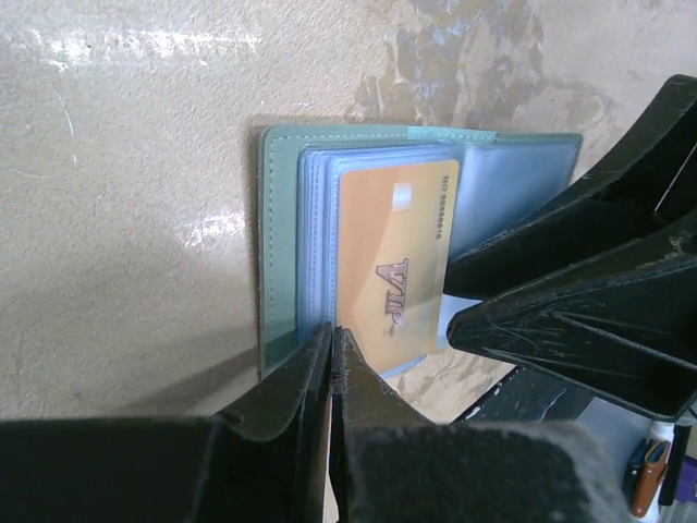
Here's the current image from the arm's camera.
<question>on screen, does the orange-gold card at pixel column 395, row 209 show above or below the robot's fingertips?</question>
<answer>The orange-gold card at pixel column 395, row 209 appears above the robot's fingertips in the image.</answer>
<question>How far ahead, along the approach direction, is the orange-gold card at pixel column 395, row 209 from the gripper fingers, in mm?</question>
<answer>I'd say 33 mm.</answer>
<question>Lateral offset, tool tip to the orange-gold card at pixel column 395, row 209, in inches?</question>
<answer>Probably 0.9 in to the right.</answer>
